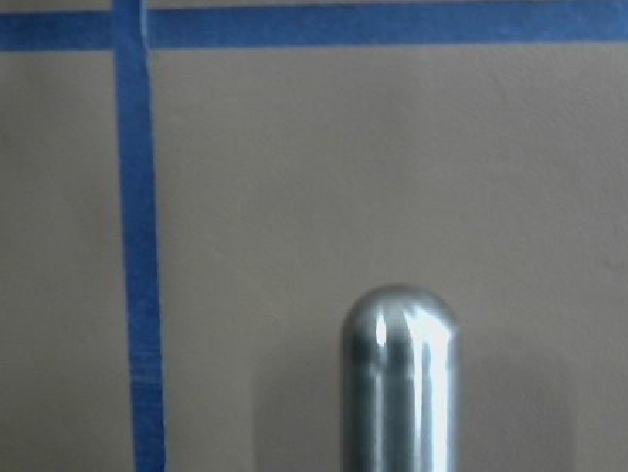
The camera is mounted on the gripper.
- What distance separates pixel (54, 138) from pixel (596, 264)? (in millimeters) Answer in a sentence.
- The vector from pixel (54, 138) to pixel (596, 264) has a length of 143 millimeters.
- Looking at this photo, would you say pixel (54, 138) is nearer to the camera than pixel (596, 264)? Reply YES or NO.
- NO
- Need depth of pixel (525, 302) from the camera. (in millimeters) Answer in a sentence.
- The range from the camera to pixel (525, 302) is 161 millimeters.
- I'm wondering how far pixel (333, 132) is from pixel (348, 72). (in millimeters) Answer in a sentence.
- Measured in 3D, the distance from pixel (348, 72) to pixel (333, 132) is 15 millimeters.
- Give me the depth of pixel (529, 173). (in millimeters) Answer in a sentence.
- Pixel (529, 173) sits 157 millimeters from the camera.
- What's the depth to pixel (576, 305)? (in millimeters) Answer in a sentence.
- The estimated depth of pixel (576, 305) from the camera is 159 millimeters.
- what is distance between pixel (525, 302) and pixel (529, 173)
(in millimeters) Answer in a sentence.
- The actual distance between pixel (525, 302) and pixel (529, 173) is close to 32 millimeters.
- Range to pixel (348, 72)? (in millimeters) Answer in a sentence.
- Pixel (348, 72) appears at a camera distance of 162 millimeters.
